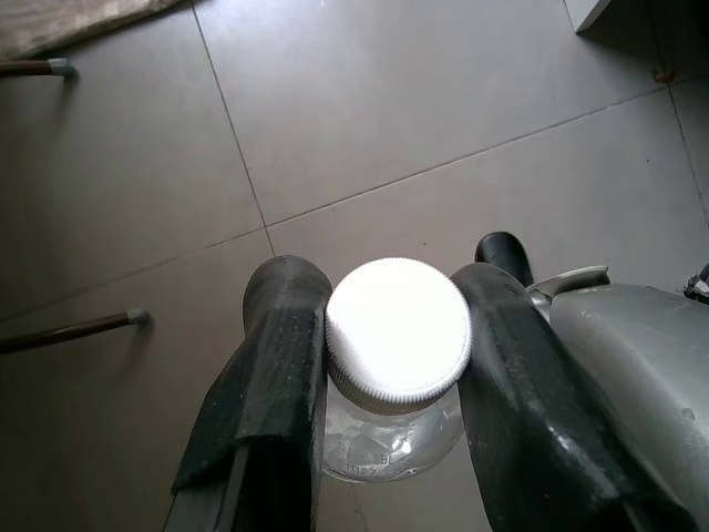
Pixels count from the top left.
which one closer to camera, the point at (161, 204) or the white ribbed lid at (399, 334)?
The white ribbed lid at (399, 334).
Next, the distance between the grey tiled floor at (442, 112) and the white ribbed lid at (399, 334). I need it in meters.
About 0.618 m.
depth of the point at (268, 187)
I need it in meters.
About 0.696 m.
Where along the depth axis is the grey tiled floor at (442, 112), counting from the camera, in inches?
About 25.3 in.
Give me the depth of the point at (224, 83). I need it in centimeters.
About 68.7 cm.
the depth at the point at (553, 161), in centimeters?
About 62.6 cm.
